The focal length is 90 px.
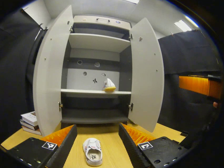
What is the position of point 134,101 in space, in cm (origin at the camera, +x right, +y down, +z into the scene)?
(14.1, 12.1, 49.3)

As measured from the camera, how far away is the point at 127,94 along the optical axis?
533 millimetres

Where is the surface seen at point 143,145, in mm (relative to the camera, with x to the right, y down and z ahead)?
(39, 75, 64)

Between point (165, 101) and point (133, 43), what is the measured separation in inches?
38.82

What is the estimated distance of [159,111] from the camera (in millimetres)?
307

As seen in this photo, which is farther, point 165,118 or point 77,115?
point 165,118

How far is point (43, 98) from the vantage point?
0.683ft

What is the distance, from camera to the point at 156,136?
0.405 m

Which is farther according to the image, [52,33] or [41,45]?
[52,33]

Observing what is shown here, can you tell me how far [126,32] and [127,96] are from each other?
61.8 cm

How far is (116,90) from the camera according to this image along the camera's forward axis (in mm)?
806

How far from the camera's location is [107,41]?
57.2cm

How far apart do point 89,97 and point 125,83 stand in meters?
0.327

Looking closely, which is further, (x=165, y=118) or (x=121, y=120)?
(x=165, y=118)

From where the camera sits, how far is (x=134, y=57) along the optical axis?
53.1cm

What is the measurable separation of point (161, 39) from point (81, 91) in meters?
1.436

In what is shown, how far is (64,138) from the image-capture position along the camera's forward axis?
0.077 meters
